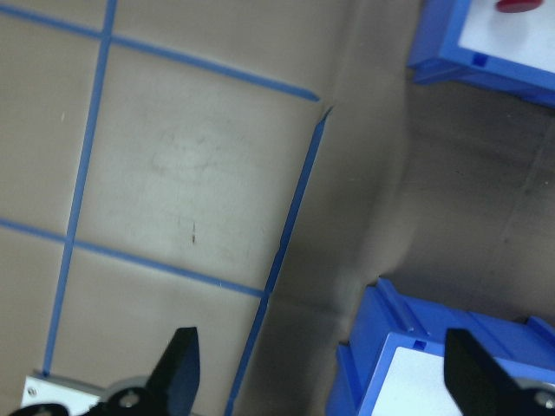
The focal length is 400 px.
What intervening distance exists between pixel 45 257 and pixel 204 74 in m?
0.286

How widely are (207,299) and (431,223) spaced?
0.276 metres

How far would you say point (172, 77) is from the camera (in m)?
0.425

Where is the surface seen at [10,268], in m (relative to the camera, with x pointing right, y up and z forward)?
(-0.323, -0.072, 0.478)

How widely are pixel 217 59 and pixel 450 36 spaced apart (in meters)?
0.226

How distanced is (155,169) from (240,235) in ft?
0.395

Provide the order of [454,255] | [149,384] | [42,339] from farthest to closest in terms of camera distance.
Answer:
[42,339] → [454,255] → [149,384]

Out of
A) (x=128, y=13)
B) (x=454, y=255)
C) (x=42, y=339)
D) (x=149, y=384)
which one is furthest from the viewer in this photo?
(x=42, y=339)

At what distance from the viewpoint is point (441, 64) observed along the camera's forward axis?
35.2 centimetres

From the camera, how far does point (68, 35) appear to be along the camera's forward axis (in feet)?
1.369

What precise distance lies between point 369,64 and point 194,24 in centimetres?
18.6

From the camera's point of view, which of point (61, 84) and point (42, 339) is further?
point (42, 339)

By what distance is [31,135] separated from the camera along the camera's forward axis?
1.450 ft

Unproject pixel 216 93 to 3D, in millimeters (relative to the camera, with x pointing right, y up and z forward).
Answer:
(-69, 123, 428)

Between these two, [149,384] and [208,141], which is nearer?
[149,384]

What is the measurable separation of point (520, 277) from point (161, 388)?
0.477 metres

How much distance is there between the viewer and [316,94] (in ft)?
1.398

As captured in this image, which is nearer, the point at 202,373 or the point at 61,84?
the point at 61,84

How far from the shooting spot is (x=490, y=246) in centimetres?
46.0

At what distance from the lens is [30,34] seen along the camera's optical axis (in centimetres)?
41.8

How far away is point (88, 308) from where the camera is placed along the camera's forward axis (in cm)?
48.8

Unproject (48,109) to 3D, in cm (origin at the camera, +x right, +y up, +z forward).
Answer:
(-25.3, 10.7, 43.5)

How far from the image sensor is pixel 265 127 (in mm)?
435
